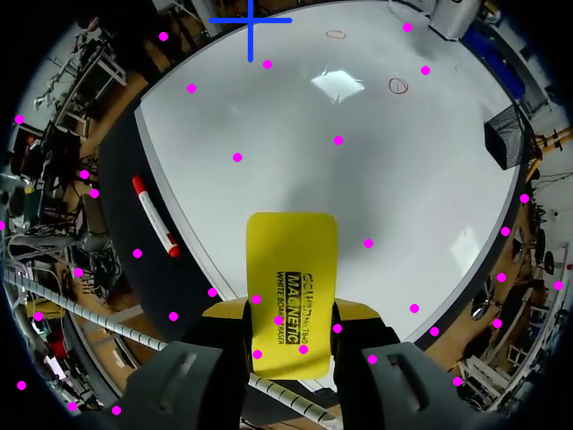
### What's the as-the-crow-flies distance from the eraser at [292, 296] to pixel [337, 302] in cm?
I get 2.6 centimetres.

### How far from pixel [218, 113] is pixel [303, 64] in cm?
approx 13.9 centimetres

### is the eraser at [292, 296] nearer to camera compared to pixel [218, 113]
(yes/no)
Yes.

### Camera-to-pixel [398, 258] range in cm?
That's 17.4 centimetres.

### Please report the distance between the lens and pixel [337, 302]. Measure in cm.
I'd say 9.1 centimetres.

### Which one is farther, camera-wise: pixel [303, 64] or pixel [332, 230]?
Looks like pixel [303, 64].

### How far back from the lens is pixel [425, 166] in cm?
The depth is 17.8 centimetres.

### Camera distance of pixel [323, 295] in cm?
Maybe 8.8 centimetres.

